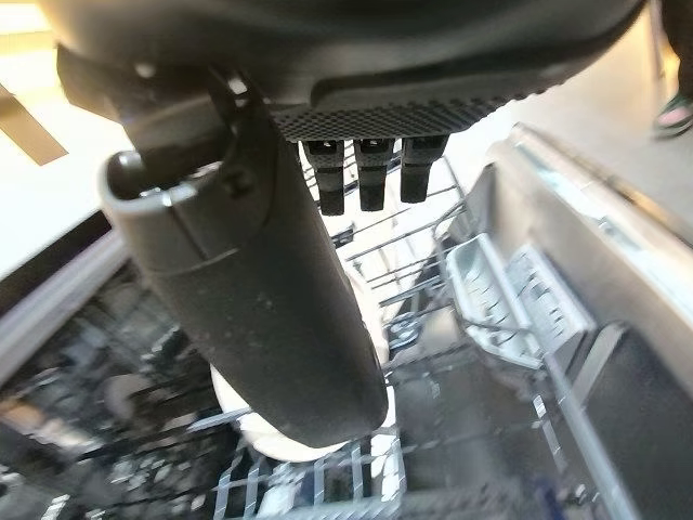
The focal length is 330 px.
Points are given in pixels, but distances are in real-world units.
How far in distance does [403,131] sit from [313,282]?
4.1cm

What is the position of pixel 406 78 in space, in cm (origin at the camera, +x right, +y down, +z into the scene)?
(0.9, -2.9, 5.0)

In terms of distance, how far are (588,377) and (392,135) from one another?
0.28 meters

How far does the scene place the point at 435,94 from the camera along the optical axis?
0.06 m

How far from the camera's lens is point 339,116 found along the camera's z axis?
2.51 inches

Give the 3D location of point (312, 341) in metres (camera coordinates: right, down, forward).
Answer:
(-0.007, 0.014, 0.067)

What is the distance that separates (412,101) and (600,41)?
27 mm

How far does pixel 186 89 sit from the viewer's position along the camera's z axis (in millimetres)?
46

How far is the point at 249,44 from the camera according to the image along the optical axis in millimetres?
43

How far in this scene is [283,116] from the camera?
0.06 metres

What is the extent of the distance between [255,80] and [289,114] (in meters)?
0.01

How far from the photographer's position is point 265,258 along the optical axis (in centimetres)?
5.4

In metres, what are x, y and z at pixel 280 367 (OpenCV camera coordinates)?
(-0.014, 0.020, 0.069)

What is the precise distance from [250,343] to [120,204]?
32mm

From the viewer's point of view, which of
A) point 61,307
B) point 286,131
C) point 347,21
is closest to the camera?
point 347,21

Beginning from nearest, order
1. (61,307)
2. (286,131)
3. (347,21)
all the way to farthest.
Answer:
(347,21)
(286,131)
(61,307)

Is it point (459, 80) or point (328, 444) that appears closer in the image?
point (459, 80)

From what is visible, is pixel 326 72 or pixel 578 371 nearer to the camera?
pixel 326 72

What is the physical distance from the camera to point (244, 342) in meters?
0.06

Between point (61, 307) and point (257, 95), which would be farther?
point (61, 307)

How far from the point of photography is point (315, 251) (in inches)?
2.43

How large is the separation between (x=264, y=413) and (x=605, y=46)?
94mm

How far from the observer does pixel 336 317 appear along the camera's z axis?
0.07m
